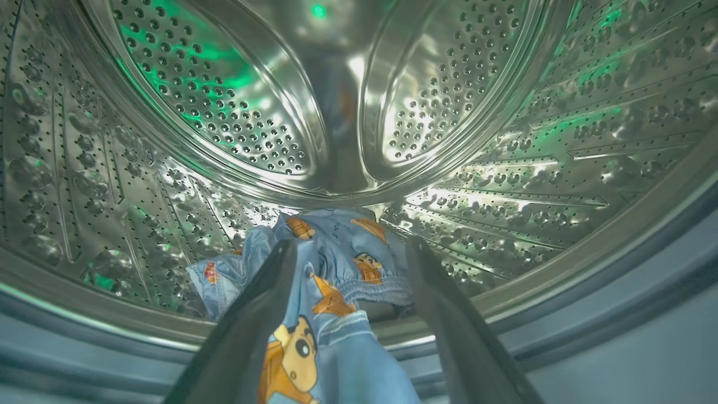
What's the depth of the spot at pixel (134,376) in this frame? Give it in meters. about 0.14 m
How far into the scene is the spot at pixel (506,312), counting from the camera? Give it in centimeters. about 16 cm
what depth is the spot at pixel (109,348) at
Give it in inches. about 6 in
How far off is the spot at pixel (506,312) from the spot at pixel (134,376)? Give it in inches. about 8 in
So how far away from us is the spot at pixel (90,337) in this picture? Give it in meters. about 0.14 m
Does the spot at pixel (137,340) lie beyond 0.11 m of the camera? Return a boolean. true
